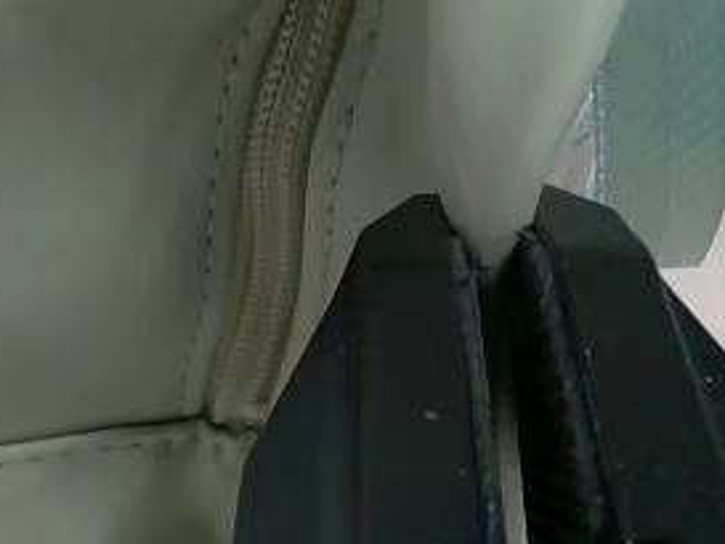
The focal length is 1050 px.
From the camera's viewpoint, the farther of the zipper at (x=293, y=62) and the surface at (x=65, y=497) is the surface at (x=65, y=497).
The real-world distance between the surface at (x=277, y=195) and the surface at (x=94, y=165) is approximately 19 mm.
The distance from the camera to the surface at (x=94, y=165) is 108 mm.
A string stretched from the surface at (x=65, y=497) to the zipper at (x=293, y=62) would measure 66 mm.
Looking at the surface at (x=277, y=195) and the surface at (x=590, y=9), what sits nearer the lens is the surface at (x=590, y=9).
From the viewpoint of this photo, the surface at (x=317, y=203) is 108 mm away.
